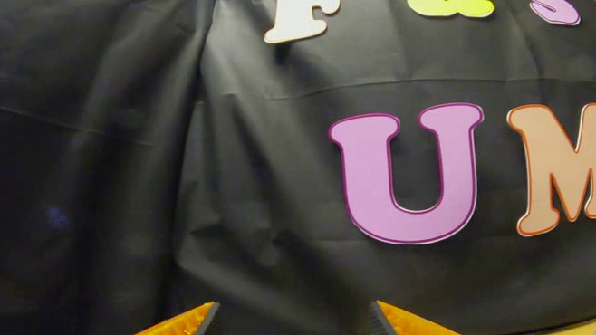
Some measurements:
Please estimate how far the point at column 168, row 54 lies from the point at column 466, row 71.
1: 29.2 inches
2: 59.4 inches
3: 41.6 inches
1

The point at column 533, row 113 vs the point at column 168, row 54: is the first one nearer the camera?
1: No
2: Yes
2

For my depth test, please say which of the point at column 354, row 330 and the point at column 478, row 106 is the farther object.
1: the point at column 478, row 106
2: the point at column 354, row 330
2

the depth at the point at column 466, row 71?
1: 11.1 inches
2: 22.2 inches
2

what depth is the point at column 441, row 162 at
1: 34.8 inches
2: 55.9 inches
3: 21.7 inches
3

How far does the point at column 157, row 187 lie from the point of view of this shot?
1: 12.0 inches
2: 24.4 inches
2

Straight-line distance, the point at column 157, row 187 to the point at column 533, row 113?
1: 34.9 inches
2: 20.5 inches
1

